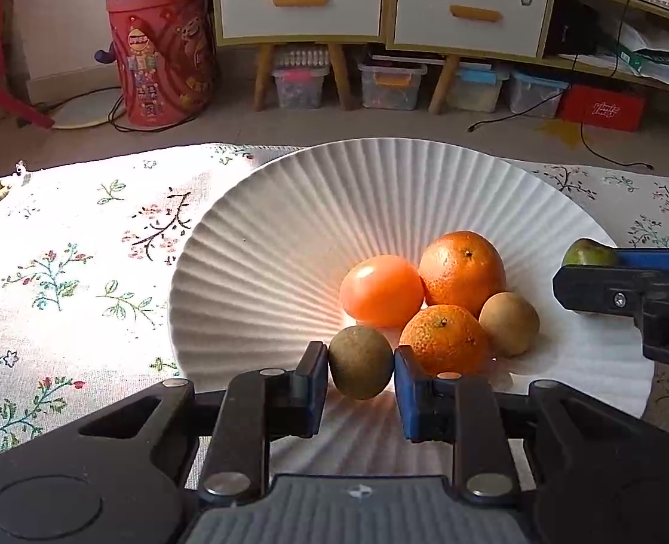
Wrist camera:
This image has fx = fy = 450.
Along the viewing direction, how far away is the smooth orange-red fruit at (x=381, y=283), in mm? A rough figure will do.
190
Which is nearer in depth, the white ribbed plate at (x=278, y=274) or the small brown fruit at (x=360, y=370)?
small brown fruit
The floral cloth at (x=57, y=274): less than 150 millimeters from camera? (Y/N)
N
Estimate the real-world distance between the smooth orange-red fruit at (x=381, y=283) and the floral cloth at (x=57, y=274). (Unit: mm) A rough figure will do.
178
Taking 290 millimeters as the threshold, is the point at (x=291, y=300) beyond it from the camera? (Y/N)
N
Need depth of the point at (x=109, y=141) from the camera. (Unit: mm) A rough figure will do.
992
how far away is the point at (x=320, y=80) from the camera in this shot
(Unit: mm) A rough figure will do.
1022
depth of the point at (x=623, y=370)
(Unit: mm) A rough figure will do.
150
